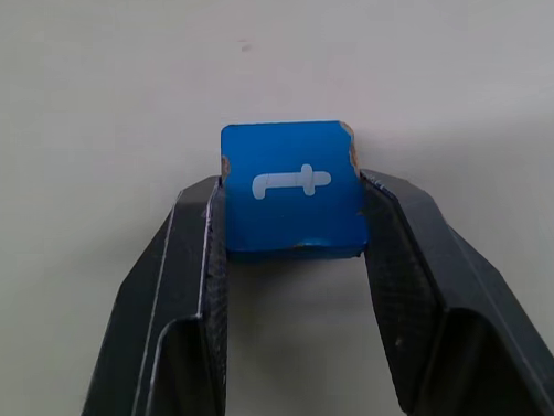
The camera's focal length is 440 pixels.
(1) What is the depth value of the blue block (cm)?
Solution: 9.7 centimetres.
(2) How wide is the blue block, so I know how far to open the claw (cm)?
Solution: 2.9 centimetres.
